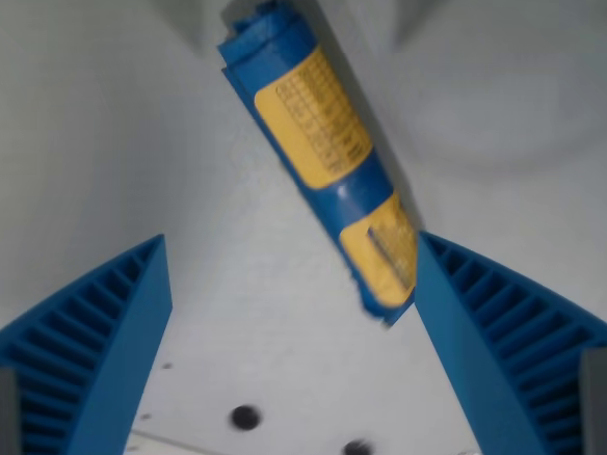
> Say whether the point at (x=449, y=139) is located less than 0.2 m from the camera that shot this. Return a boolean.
false
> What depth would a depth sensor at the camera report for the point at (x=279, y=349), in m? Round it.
0.33
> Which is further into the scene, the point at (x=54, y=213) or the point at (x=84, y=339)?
point at (x=54, y=213)
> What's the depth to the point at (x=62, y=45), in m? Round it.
0.27
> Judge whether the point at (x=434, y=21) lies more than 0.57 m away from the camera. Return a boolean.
false
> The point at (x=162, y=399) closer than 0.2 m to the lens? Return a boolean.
false
